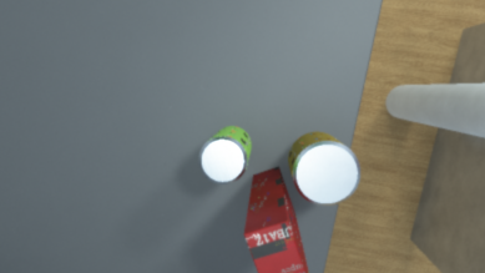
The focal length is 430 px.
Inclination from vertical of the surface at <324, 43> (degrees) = 90
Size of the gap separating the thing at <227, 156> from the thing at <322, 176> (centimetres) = 5.1
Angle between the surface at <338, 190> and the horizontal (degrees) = 0
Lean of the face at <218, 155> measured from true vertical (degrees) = 90
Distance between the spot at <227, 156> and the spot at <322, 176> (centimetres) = 10.9
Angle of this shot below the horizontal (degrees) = 83
